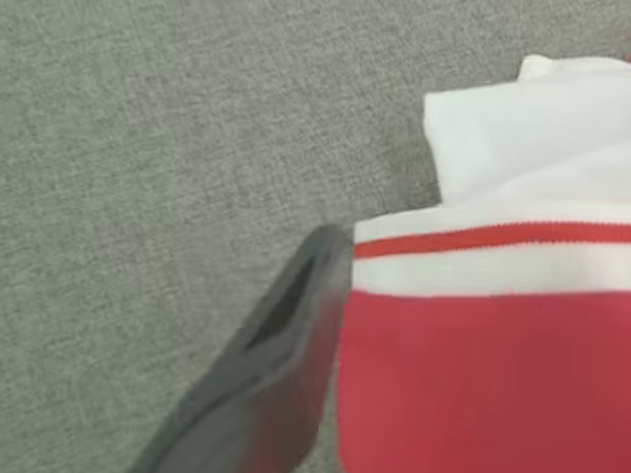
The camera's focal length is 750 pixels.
Prompt: How far does the spot at (163,95) lie from the point of view of this shot? I need it in mm.
Response: 179 millimeters

Prompt: How far does the spot at (253,159) lie from the point of view of this shot? I need it in mm.
Response: 174 millimeters

Prompt: How far does the spot at (23,317) lie from the point of view of this shot? I need it in mm.
Response: 160 millimeters

